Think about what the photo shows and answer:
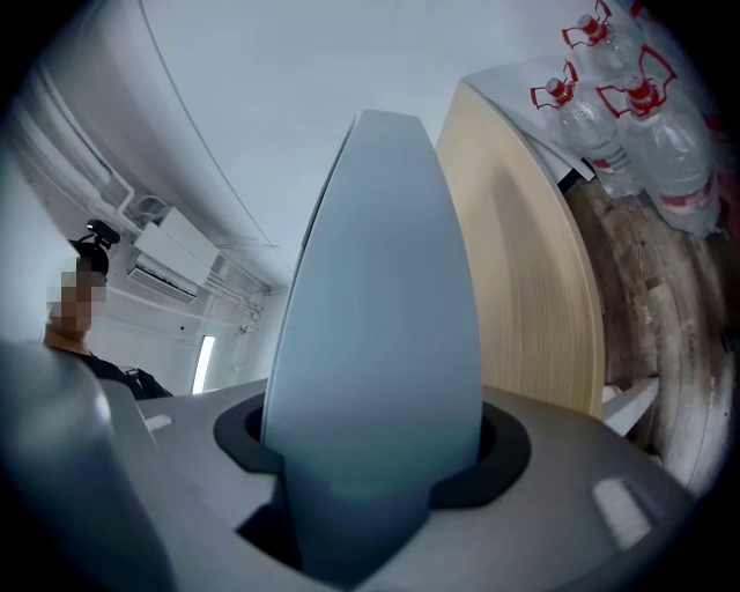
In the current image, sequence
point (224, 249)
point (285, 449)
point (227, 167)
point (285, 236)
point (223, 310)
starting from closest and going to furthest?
1. point (285, 449)
2. point (227, 167)
3. point (285, 236)
4. point (224, 249)
5. point (223, 310)

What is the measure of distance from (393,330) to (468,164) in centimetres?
48.8

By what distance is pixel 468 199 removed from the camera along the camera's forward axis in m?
0.342

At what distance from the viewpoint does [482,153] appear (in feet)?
0.884

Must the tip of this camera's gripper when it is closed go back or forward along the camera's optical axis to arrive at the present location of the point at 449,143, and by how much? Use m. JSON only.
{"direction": "forward", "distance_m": 0.384}

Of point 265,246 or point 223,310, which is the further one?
point 223,310

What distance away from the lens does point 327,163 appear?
2.959 ft

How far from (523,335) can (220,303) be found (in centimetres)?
367.9

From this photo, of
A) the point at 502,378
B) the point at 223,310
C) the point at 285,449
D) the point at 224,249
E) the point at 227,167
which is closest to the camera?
the point at 285,449

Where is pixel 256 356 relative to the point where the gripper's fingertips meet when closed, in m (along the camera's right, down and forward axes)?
(-2.347, 1.299, 3.157)

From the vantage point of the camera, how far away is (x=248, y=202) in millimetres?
1347

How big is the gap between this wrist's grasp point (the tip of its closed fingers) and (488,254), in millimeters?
282

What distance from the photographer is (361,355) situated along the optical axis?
0.066 metres

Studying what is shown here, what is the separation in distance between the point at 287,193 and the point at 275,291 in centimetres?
299.3

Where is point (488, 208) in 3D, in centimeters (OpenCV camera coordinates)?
(21.7, -15.1, 25.9)

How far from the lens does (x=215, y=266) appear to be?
2.298 meters

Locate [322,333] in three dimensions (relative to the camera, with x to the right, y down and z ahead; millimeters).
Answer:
(-18, 16, 69)

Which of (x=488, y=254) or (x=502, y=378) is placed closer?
(x=502, y=378)

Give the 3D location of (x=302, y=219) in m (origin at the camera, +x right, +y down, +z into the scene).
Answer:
(-0.579, -0.668, 1.460)

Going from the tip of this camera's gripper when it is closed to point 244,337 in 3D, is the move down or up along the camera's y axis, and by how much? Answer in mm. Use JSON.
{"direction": "down", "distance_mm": 878}

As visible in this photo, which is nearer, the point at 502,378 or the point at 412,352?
the point at 412,352

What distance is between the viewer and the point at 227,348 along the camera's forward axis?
280.3 cm

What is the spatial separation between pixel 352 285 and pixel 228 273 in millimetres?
3515

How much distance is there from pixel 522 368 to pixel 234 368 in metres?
4.282

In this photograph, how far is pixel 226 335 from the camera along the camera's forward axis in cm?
277.3

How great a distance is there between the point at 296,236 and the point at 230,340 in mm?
2719

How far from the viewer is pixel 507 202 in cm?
20.6
